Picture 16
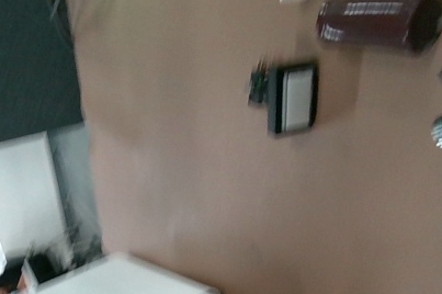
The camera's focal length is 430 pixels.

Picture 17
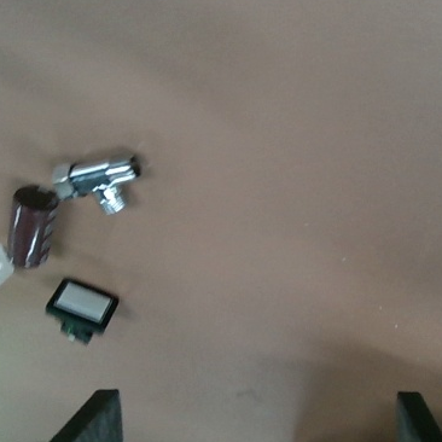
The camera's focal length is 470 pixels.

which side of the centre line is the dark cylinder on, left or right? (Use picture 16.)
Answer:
right
